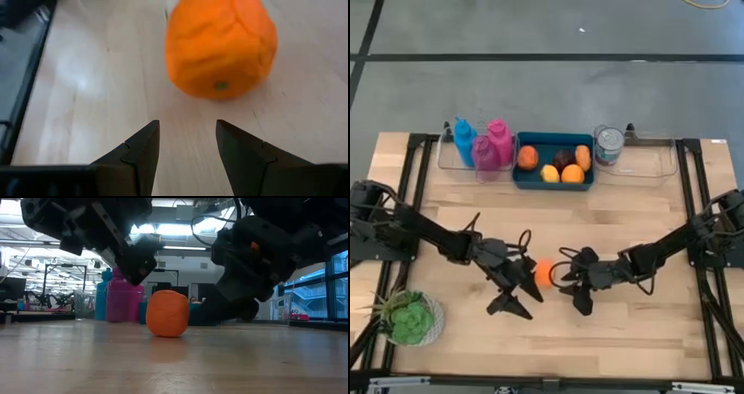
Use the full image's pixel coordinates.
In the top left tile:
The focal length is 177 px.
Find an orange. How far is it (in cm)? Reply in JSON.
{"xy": [221, 48], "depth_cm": 9.0}
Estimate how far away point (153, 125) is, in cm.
9.6
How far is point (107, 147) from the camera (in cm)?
16.4
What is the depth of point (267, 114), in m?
0.12
